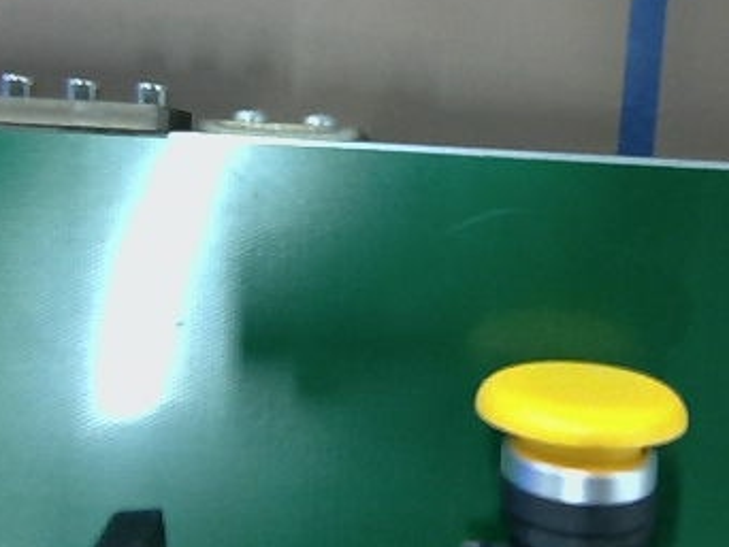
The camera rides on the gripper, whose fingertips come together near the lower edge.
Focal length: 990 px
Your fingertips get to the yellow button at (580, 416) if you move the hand 0.02 m right, 0.01 m up and 0.04 m forward.
